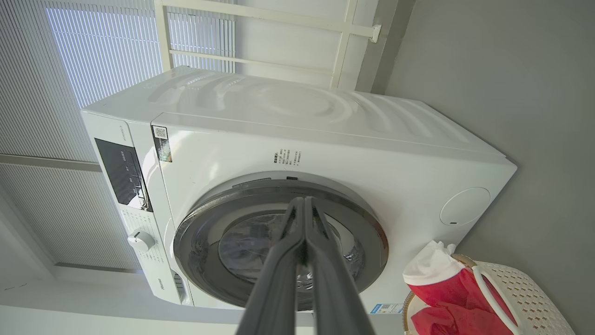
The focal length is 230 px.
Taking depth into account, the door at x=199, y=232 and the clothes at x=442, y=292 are 0.472 m apart.
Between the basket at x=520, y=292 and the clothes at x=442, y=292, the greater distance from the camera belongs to the clothes.
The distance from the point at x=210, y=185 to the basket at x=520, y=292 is 0.517 m.
